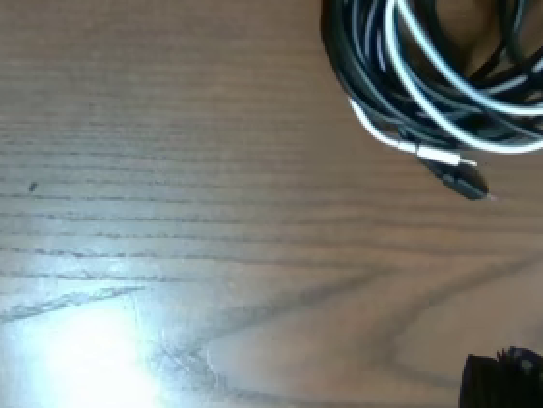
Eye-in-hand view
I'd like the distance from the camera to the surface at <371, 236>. 29.5 centimetres.
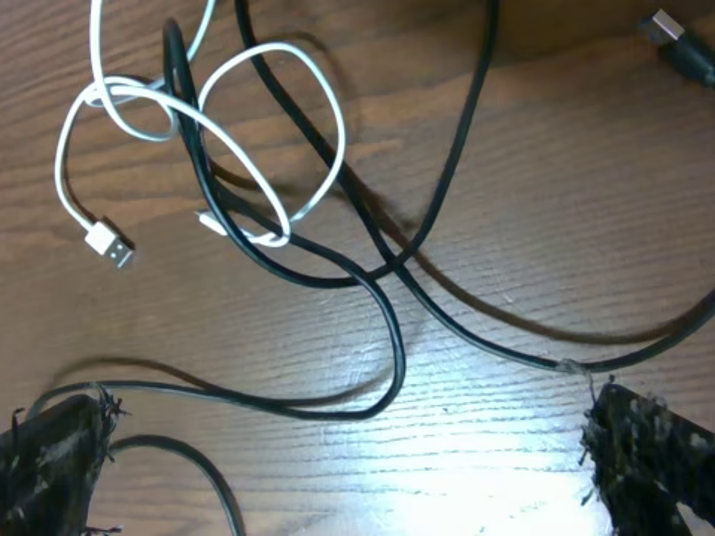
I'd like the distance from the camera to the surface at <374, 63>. 21.5 centimetres.
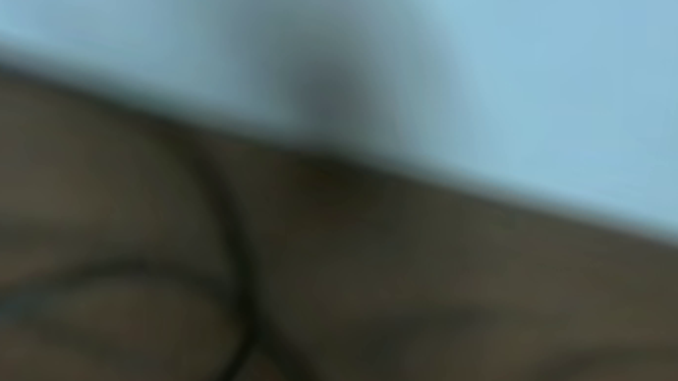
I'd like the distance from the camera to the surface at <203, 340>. 28.2 centimetres.
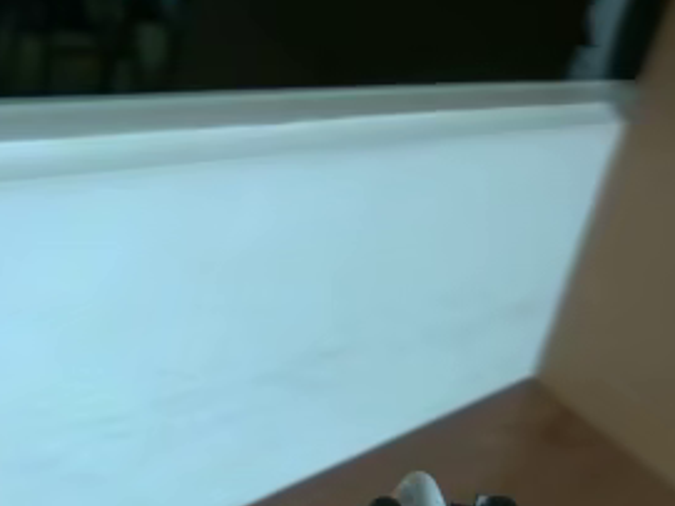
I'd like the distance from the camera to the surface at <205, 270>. 57.2 centimetres.
